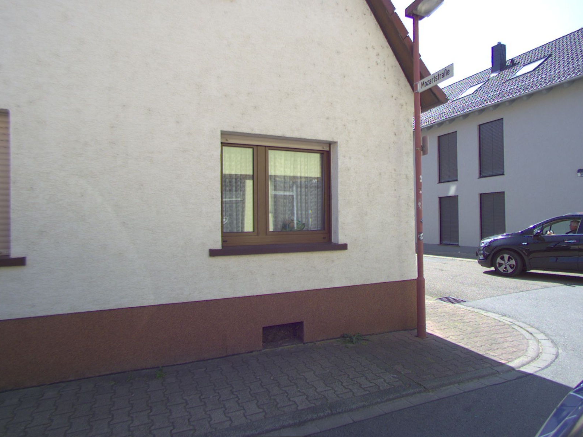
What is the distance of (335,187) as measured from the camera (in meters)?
4.89

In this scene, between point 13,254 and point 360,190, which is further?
point 360,190

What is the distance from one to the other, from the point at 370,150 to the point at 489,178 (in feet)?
40.5

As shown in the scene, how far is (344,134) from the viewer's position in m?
4.83

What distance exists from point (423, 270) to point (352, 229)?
675 cm

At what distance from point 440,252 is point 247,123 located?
1421 centimetres

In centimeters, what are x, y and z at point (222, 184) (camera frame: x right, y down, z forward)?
(-83, -39, 435)

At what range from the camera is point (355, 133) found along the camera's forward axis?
4.90m

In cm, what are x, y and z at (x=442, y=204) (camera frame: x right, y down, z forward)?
(728, -65, 1744)

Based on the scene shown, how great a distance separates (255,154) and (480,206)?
13864 mm

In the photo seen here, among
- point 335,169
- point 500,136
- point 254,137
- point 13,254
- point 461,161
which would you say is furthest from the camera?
point 461,161

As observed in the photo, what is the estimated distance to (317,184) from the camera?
517 cm

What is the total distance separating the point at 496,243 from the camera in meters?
9.66

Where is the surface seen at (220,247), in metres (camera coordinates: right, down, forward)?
(-0.81, 0.32, 4.11)

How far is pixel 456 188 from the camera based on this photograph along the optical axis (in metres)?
16.6

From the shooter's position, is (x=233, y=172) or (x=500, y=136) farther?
(x=500, y=136)

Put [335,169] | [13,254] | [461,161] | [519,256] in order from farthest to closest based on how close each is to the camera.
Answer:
[461,161] > [519,256] > [335,169] > [13,254]

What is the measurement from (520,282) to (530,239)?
4.51 feet

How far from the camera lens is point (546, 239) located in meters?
8.96

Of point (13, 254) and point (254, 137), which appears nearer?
point (13, 254)

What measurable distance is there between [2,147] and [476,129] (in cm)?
1642

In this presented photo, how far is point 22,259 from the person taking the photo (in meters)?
3.28

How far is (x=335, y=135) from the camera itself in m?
4.77
